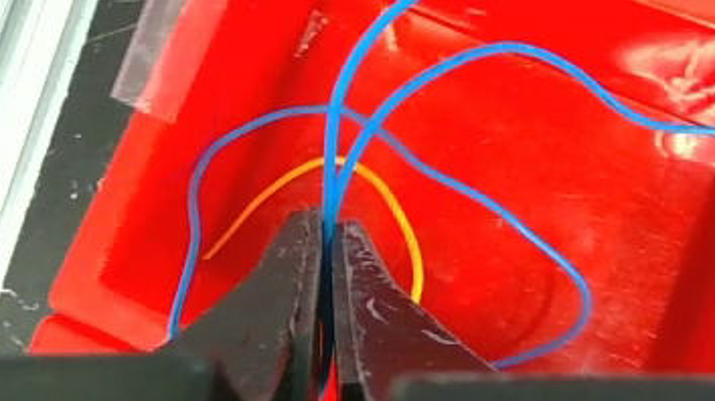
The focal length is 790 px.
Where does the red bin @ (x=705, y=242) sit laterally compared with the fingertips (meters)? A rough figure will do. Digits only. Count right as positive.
+0.11
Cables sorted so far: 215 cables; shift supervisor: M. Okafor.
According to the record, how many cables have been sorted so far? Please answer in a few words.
215 cables
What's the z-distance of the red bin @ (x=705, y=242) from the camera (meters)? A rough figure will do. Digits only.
0.23
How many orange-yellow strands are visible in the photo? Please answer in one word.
One
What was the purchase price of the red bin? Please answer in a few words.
The photo cannot tell.
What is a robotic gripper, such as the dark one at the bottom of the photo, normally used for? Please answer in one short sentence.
It is normally used for grasping and holding objects.
